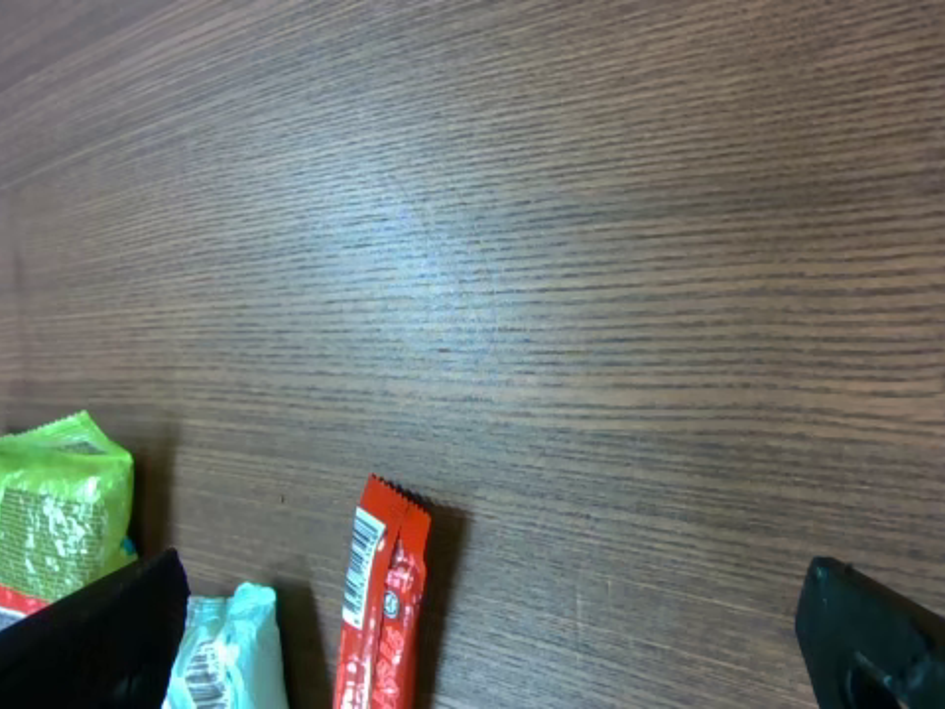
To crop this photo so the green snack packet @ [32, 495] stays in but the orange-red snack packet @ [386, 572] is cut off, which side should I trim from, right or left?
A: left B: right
B
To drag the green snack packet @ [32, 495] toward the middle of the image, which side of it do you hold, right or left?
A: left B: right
B
